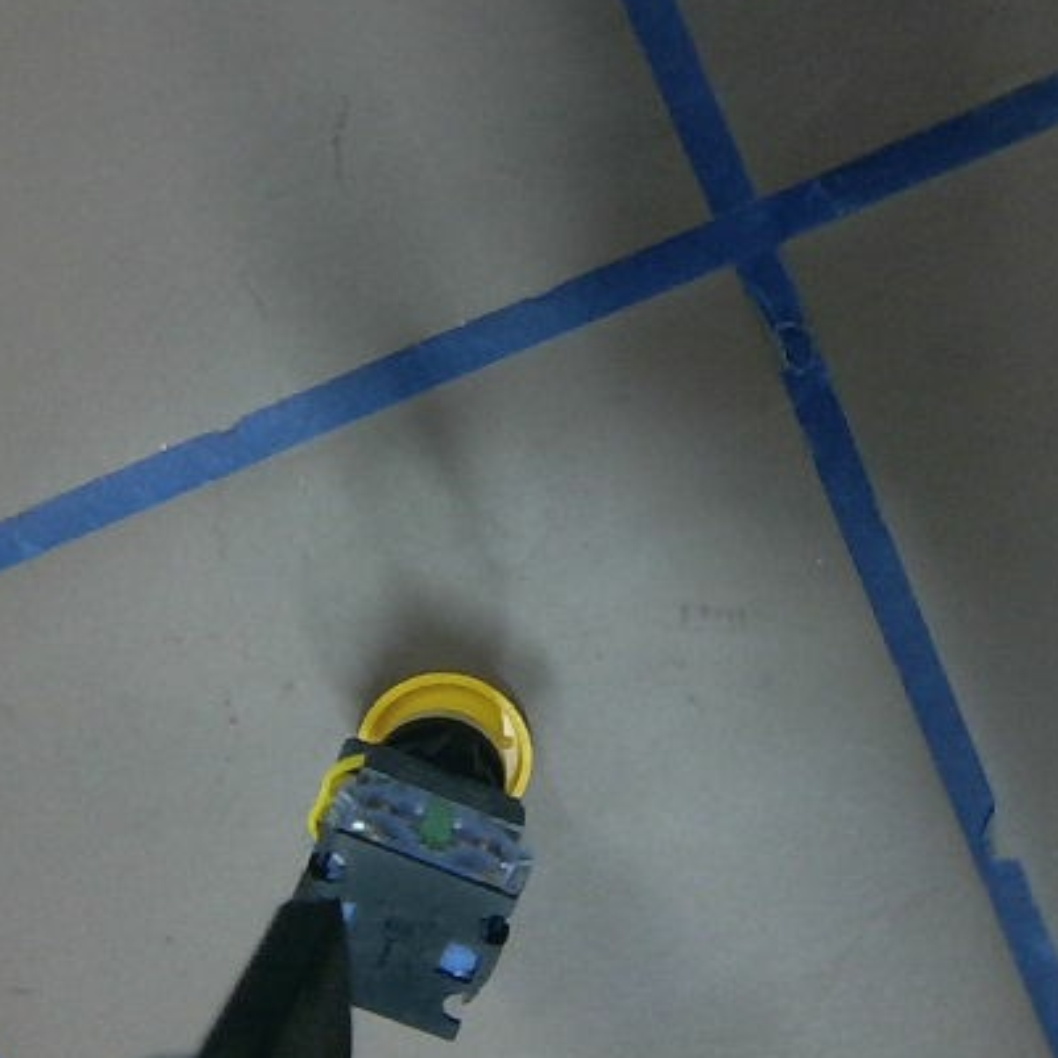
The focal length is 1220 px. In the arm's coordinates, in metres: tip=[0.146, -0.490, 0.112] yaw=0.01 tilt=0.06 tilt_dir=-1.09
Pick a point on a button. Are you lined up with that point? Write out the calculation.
Button: pixel (426, 798)
Spot straight below the gripper: (662, 651)
Gap right in the image ≈ -0.045 m
Gap up in the image ≈ -0.009 m
Image right, in the arm's axes = (cos(yaw), sin(yaw)) = (cos(0.01), sin(0.01)) = (1.000, 0.010)
Image up, in the arm's axes = (-sin(yaw), cos(yaw)) = (-0.010, 1.000)
Move = gap right * image right + gap up * image up = -0.045 * (1.000, 0.010) + (-0.009) * (-0.010, 1.000) = (-0.045, -0.009) m
New position = tip + move = (0.146, -0.490) + (-0.045, -0.009) = (0.101, -0.499) m
Distance to move = sqrt((-0.045)^2 + (-0.009)^2) = 0.046 m
Lined up (within 0.02 m)? 0.046 >= 0.02, so no
